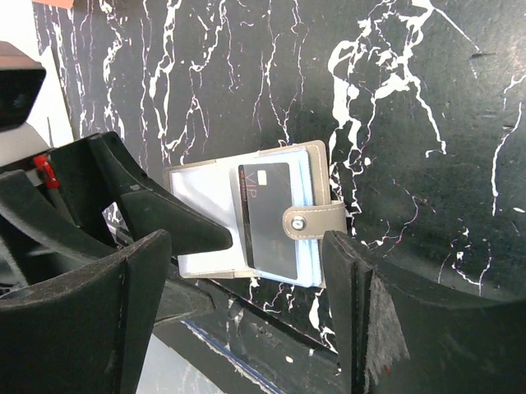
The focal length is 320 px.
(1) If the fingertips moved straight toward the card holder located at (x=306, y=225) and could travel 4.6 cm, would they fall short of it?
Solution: Yep.
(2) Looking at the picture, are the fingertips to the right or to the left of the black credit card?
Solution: Left.
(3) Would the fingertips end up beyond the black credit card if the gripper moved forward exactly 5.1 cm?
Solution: Nope.
